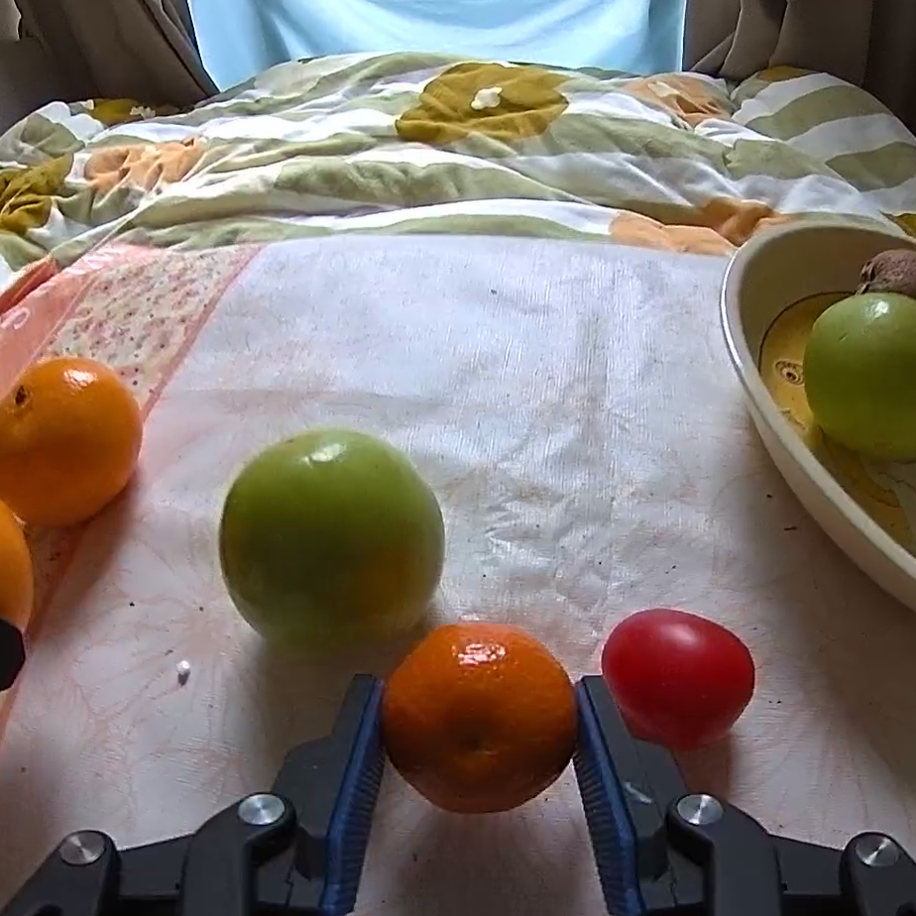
Would it be wrong to say the part of the oval cream bowl at (796, 262) is in the left half of the picture?
[A] yes
[B] no
-> [A]
Would pulling the green apple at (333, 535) toward the red tomato at (680, 674) mean dragging it to the right in the image?
[A] no
[B] yes
-> [B]
Asked which side of the red tomato at (680, 674) the green apple is on, which answer would be the truth, right or left?
[A] right
[B] left
-> [B]
If the picture loses rows of pixels from its bottom, does the green apple outlast the red tomato at (680, 674)?
[A] yes
[B] no
-> [A]
